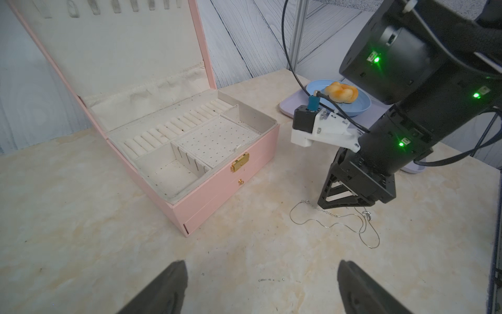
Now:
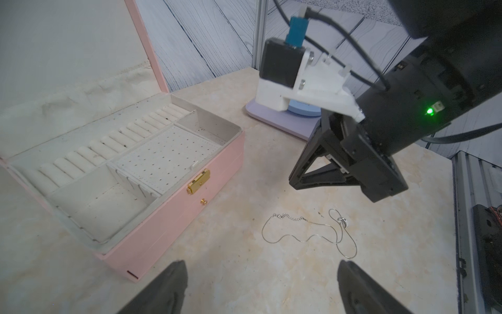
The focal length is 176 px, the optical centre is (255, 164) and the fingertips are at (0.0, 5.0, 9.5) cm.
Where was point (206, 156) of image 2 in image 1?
[246, 142]
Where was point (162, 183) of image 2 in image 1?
[212, 160]
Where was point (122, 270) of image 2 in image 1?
[180, 222]
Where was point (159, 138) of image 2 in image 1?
[209, 125]
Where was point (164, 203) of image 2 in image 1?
[214, 175]
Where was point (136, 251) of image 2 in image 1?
[191, 210]
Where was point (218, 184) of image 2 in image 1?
[253, 168]
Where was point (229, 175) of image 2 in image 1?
[263, 163]
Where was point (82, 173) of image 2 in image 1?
[153, 148]
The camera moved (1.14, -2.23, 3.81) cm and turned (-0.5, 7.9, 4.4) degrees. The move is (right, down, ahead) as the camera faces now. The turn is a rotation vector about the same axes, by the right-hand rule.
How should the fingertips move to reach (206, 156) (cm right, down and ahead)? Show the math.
Same point in image 1: (246, 142)
Lens distortion: small
Without the rotation = (246, 142) rotated by (0.5, -7.9, -4.4) degrees = (220, 142)
Disparity in x = 220 - 206 = 14 px
Pixels from centre = 220 - 255 = -35 px
Depth = (focal length * move right - pixels from centre * move ahead) / disparity = (176 * 1.14 - (-35) * 3.81) / 14 = (200.64 - (-133.35)) / 14 = 333.99 / 14 = 23.9 cm
Right of the camera = (x - centre x) * depth / focal length = (206 - 255) * 23.9 / 176 = -6.7 cm
Down from the camera = (y - centre y) * depth / focal length = (156 - 164) * 23.9 / 176 = -1.1 cm
Offset = (right, down, depth) - fingertips = (-6.7, -1.1, 23.9) - (0.0, 5.0, 9.5) = (-6.7, -6.1, 14.4) cm
Between the fingers? no
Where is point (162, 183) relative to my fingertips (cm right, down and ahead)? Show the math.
Same point in image 1: (212, 160)
Lens distortion: small
Without the rotation = (212, 160) rotated by (0.5, -7.9, -4.4) degrees = (185, 163)
Disparity in x = 185 - 162 = 23 px
Pixels from centre = 185 - 255 = -70 px
Depth = (focal length * move right - pixels from centre * move ahead) / disparity = (176 * 1.14 - (-70) * 3.81) / 23 = (200.64 - (-266.7)) / 23 = 467.34 / 23 = 20.3 cm
Right of the camera ~ -10.8 cm
Down from the camera ~ 2.0 cm
Offset = (right, down, depth) - fingertips = (-10.8, 2.0, 20.3) - (0.0, 5.0, 9.5) = (-10.8, -3.0, 10.8) cm
Between the fingers? no
